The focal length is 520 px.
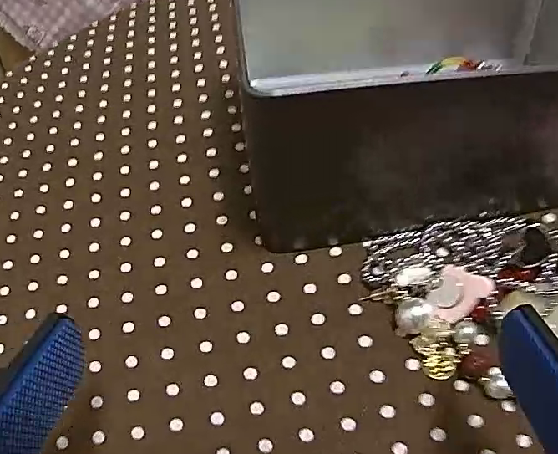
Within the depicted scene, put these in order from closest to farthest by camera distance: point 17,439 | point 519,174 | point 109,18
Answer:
point 17,439
point 519,174
point 109,18

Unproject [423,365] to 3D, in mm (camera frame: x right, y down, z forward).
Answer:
(43, 43, 149)

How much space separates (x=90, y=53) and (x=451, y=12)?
0.189 meters

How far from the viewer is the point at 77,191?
198 millimetres

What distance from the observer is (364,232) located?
0.179m

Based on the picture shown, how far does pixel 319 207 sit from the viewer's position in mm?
166

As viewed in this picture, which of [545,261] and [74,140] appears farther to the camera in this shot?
[74,140]

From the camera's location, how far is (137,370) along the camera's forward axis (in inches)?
5.97

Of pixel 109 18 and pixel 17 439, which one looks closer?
pixel 17 439

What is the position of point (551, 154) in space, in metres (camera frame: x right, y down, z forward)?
(0.093, -0.023, 0.159)

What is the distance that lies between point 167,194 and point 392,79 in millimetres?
101

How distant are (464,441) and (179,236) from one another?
0.117m

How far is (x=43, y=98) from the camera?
23.6 cm

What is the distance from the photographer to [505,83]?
0.132m

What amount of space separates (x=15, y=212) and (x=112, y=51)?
112 millimetres

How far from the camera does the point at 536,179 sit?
0.168 meters

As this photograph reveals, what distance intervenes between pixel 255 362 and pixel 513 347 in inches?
3.02

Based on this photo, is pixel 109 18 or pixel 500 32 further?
pixel 109 18

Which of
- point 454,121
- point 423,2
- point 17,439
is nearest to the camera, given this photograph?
point 17,439

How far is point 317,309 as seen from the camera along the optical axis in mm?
164

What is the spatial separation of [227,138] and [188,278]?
2.71 inches

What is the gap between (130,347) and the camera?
15.7cm

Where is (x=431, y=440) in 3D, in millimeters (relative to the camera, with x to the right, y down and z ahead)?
(43, 62, 135)
